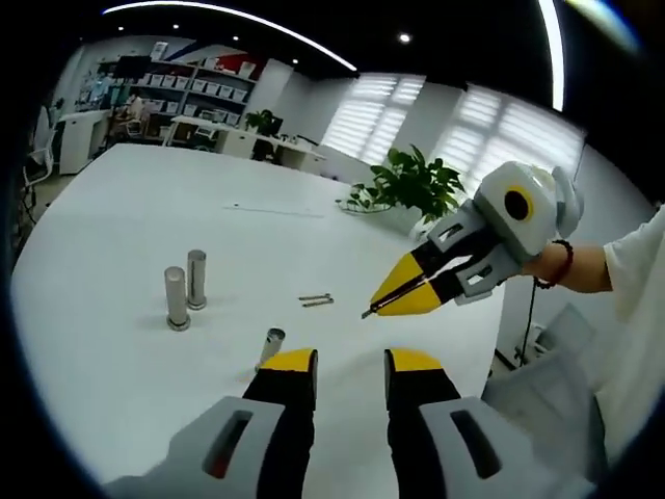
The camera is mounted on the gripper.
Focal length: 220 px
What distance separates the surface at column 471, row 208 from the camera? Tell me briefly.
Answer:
Maybe 0.17 metres.
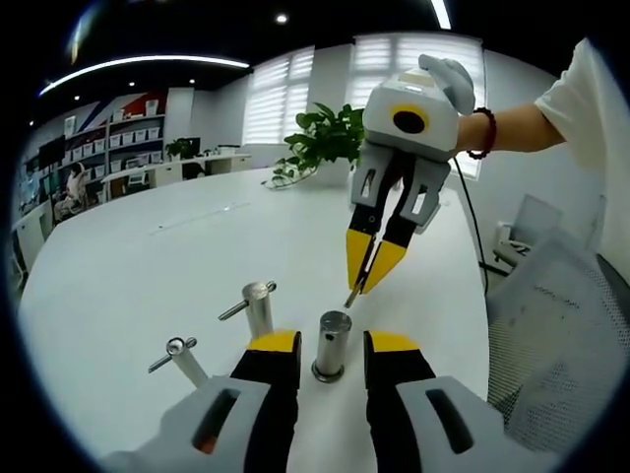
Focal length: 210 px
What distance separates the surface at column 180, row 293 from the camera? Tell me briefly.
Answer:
Maybe 0.20 metres.
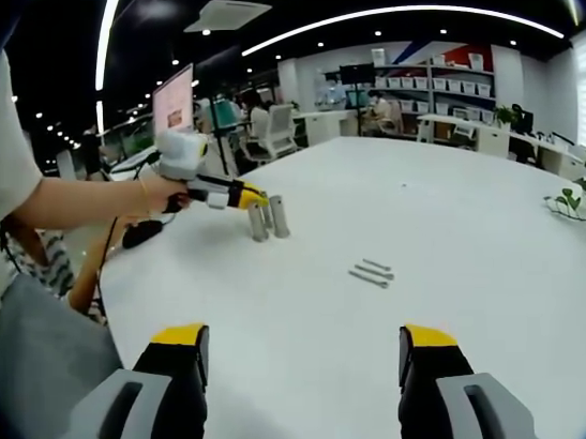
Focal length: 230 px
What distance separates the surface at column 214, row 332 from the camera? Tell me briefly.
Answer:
Maybe 0.21 metres.
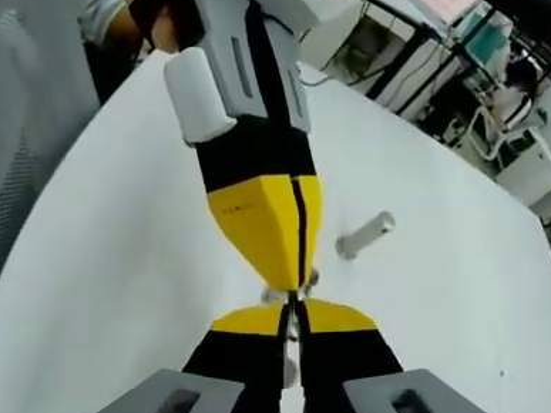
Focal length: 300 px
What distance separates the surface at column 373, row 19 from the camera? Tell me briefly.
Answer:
Maybe 1.55 metres.
